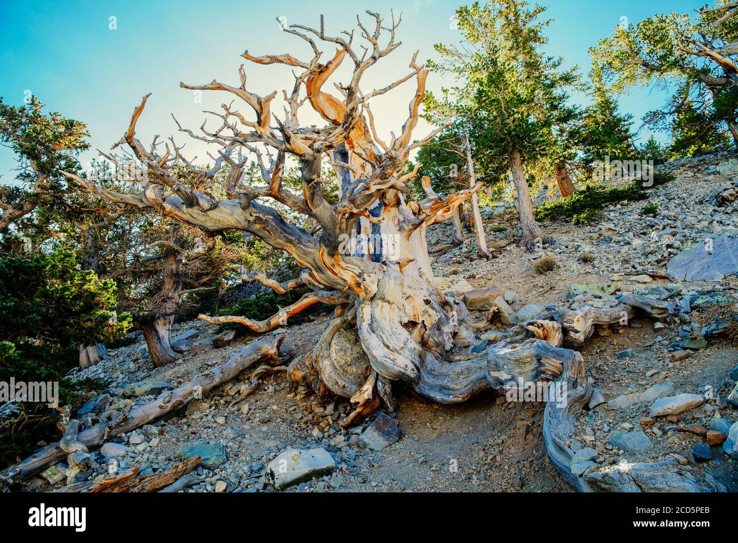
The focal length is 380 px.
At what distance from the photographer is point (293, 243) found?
6453mm

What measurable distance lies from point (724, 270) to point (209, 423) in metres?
9.87

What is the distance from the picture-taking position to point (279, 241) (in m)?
6.47

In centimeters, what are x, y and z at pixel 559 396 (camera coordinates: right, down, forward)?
(209, 137, 420)

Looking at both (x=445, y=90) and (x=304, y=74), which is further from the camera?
(x=445, y=90)

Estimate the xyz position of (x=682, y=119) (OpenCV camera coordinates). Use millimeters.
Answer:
(14440, -7004, 17656)

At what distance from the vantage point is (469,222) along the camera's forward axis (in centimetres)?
1959

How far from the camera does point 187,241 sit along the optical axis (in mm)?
12227

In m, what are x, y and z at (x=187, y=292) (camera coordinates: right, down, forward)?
(-5.27, 0.60, 11.08)

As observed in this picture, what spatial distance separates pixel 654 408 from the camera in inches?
143

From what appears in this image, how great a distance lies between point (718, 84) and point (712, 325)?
17.5 m

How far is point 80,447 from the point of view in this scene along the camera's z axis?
507 cm

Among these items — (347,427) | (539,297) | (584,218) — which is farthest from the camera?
(584,218)

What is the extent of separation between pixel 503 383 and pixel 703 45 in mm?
7854

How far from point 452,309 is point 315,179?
3792 mm

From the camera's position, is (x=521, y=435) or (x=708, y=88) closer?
(x=521, y=435)

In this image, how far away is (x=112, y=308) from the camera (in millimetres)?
7051

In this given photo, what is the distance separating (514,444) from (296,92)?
5177mm

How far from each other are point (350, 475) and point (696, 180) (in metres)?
18.5

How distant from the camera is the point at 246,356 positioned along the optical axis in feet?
25.6

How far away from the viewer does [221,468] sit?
482 cm
